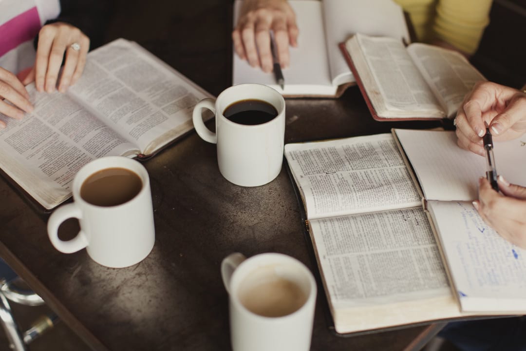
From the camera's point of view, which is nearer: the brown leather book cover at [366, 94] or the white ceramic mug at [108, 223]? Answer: The white ceramic mug
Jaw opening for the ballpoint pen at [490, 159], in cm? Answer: 1.1 cm
